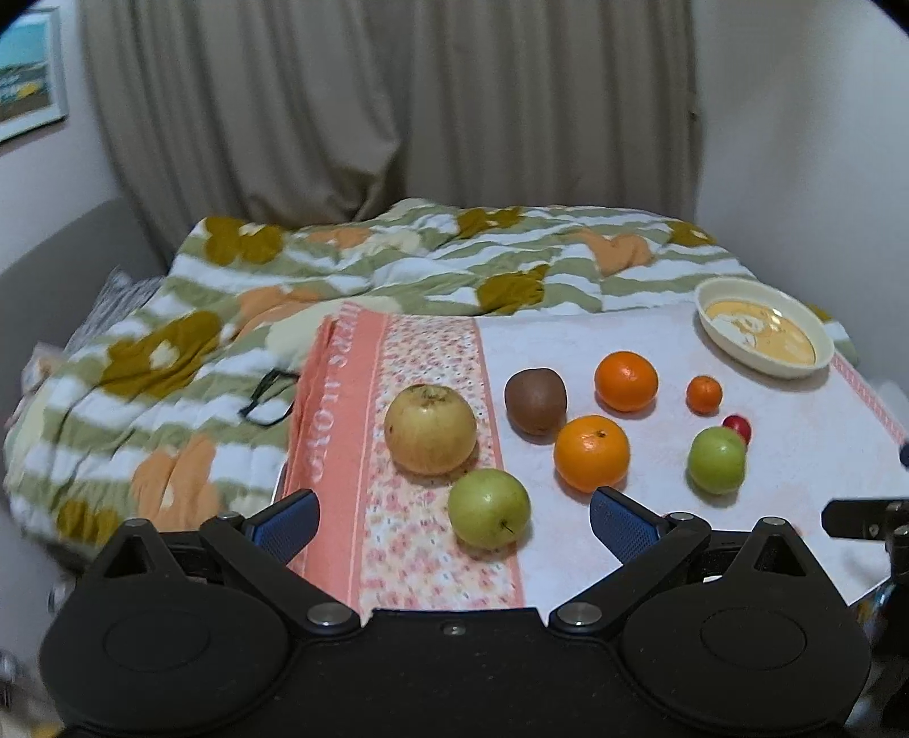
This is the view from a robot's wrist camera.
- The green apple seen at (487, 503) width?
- 5.4 centimetres.
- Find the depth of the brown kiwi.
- 34.6 centimetres.
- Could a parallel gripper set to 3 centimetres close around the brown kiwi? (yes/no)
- No.
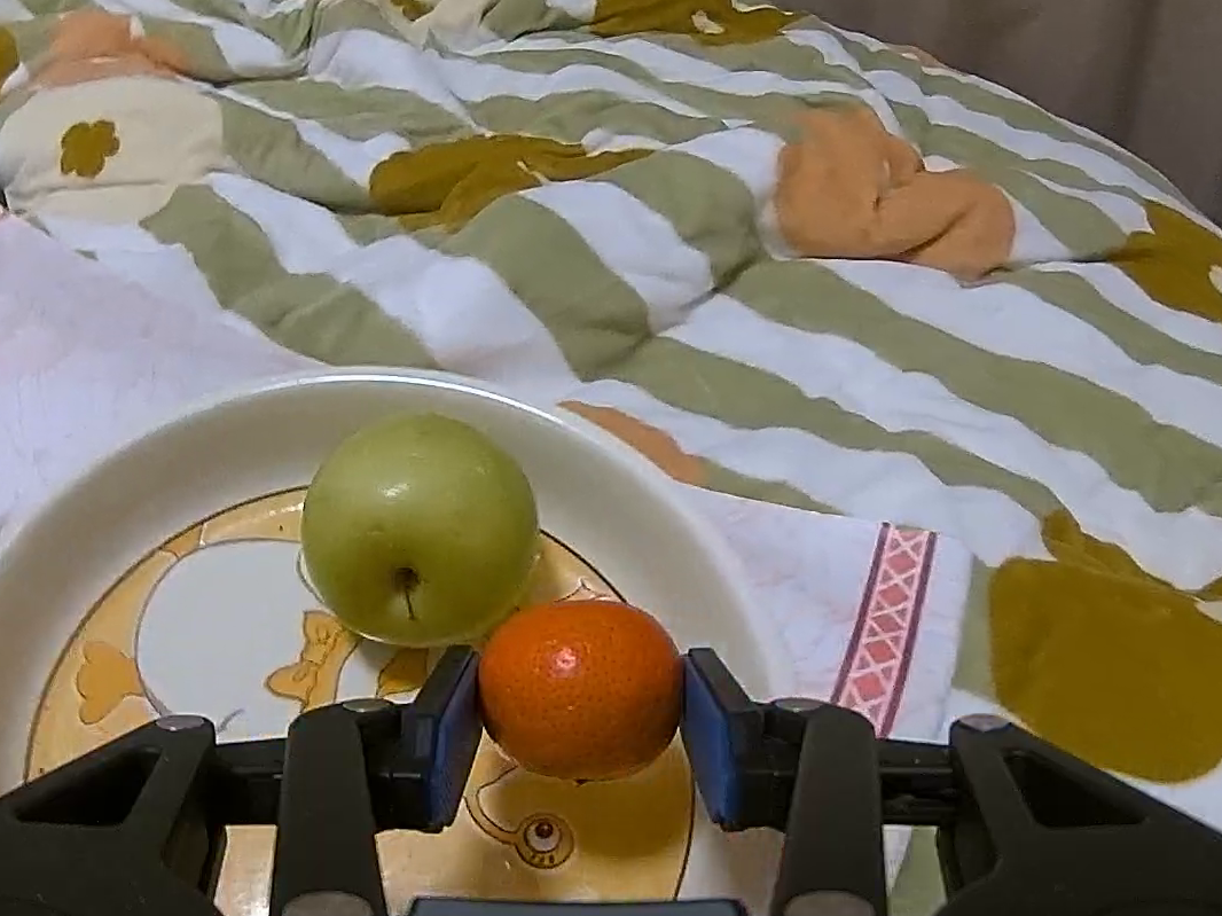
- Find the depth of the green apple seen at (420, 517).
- 17.7 centimetres.
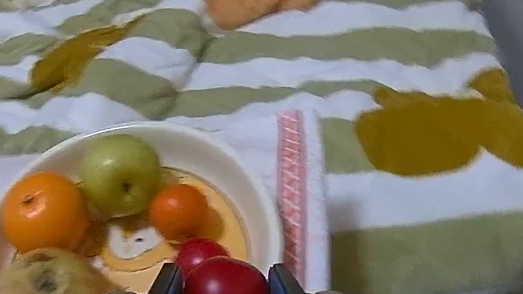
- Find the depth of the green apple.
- 28.4 centimetres.
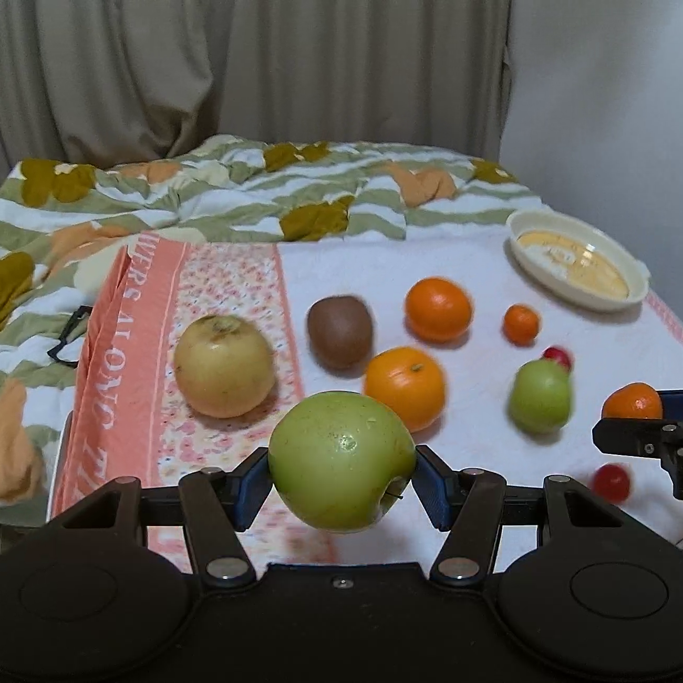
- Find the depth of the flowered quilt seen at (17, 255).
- 65.4 centimetres.
